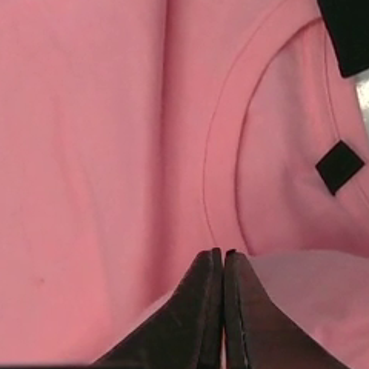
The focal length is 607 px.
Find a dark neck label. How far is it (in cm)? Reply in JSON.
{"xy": [337, 168], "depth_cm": 27.7}
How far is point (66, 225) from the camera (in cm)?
32.8
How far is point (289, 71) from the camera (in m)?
0.28
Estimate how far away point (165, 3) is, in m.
0.29
